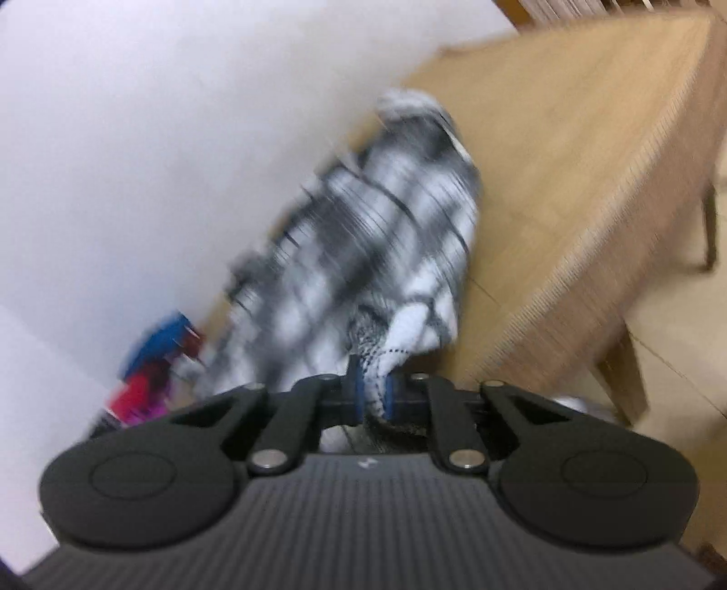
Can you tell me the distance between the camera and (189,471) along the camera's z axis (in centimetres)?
5.2

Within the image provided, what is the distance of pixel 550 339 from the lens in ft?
0.61

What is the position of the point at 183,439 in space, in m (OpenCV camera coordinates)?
(-0.041, 0.027, 0.061)

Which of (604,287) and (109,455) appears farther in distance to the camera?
(604,287)

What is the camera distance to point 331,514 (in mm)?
47

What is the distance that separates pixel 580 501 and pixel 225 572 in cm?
5.7

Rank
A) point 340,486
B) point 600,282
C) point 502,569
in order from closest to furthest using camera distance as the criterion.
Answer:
1. point 502,569
2. point 340,486
3. point 600,282

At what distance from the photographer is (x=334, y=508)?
4.9cm

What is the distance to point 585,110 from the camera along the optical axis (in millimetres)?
215

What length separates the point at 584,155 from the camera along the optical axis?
195 mm

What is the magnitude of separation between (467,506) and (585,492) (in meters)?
0.02

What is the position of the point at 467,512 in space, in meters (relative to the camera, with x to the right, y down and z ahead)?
(0.016, 0.033, 0.047)

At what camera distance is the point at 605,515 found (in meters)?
0.04

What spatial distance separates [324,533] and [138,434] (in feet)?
0.16

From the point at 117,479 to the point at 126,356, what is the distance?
3.490ft

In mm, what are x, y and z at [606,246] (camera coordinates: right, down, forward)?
(144, -41, 166)

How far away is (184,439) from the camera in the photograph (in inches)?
2.44

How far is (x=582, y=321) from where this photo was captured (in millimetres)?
184

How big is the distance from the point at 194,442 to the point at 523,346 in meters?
0.18

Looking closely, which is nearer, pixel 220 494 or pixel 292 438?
pixel 220 494

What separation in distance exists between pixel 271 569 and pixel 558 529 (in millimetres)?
44

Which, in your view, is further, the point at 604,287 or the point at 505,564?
the point at 604,287

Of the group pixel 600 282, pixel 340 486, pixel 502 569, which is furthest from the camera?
pixel 600 282
